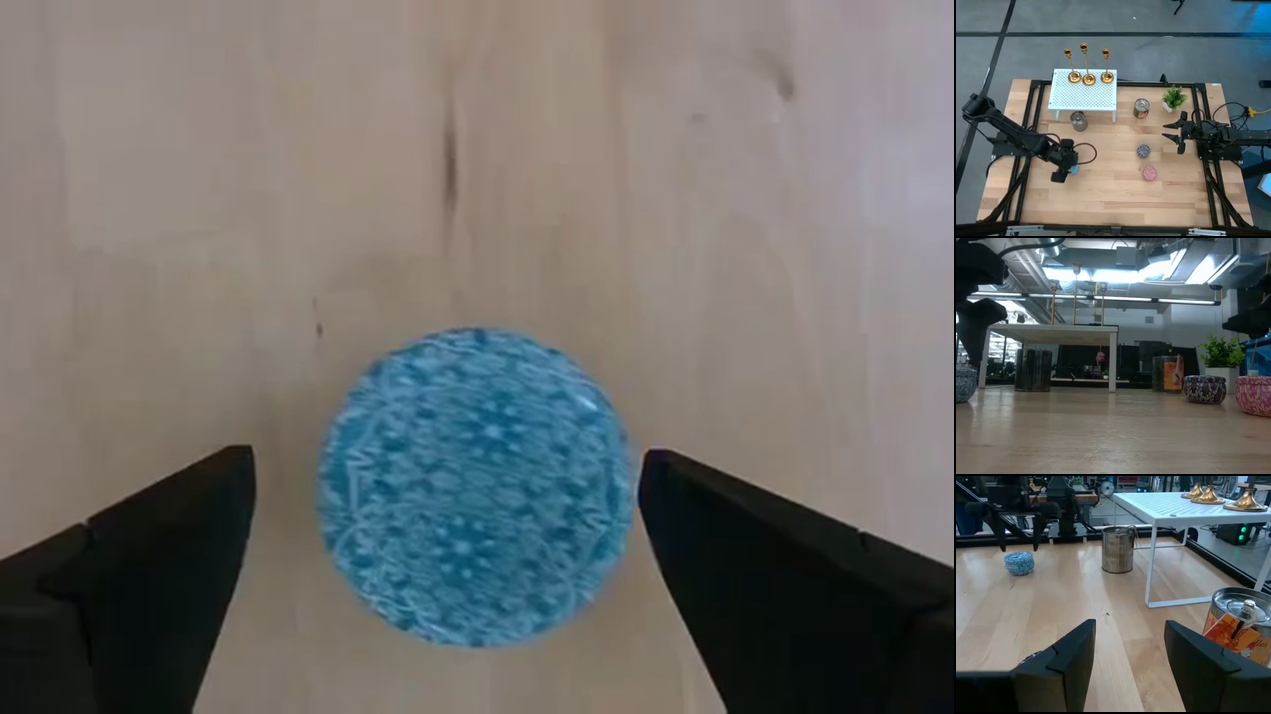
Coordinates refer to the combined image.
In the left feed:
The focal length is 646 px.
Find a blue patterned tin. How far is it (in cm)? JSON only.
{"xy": [473, 483], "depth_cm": 12.9}
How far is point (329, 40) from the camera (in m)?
0.172
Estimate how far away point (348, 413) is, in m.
0.130
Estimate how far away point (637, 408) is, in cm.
17.0
